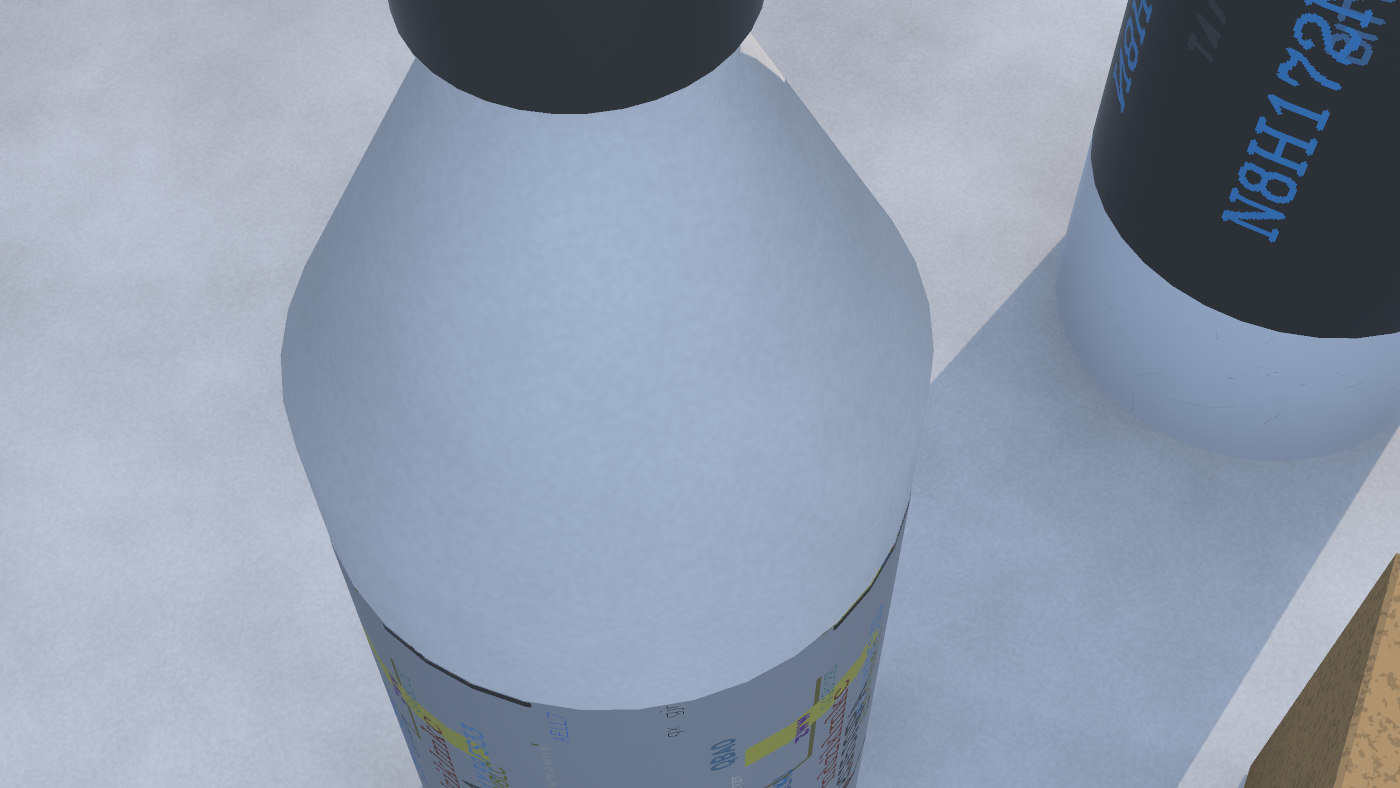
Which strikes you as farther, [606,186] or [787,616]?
[787,616]

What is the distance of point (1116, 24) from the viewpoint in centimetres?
39.4

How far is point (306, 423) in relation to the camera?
0.536 ft

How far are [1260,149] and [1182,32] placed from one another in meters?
0.022

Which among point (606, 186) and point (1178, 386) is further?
point (1178, 386)

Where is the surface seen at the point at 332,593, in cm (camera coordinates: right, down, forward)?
(-6.7, 3.7, 31.2)

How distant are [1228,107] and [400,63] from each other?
0.197 meters

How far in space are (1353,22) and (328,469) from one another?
161mm

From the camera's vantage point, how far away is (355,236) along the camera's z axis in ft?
0.502

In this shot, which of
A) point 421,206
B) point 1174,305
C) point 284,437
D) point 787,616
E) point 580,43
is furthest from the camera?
point 284,437

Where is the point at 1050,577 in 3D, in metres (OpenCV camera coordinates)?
(0.064, 0.034, 0.313)

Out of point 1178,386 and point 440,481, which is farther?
point 1178,386

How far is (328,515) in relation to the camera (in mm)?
167

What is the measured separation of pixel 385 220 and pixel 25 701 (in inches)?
7.54

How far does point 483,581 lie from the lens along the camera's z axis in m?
0.155

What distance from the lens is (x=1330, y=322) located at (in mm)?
290

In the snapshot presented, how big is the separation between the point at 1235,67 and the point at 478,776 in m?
0.155

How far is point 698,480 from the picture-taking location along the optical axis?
0.150 metres

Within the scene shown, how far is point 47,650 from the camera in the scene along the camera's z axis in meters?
0.306

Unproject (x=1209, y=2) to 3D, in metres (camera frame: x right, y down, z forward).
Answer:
(0.077, -0.059, 0.257)

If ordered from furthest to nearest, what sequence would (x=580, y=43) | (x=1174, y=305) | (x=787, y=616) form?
(x=1174, y=305) > (x=787, y=616) > (x=580, y=43)

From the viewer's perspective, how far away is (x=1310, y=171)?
0.263 metres

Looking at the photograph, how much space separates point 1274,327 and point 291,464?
183mm
